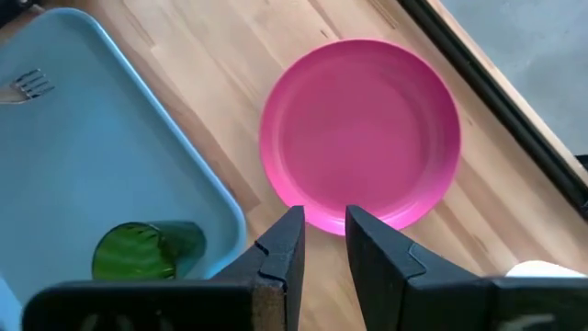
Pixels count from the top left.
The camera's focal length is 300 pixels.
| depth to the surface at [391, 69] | 39 centimeters |
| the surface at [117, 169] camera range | 42 centimeters |
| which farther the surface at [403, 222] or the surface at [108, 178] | the surface at [108, 178] |
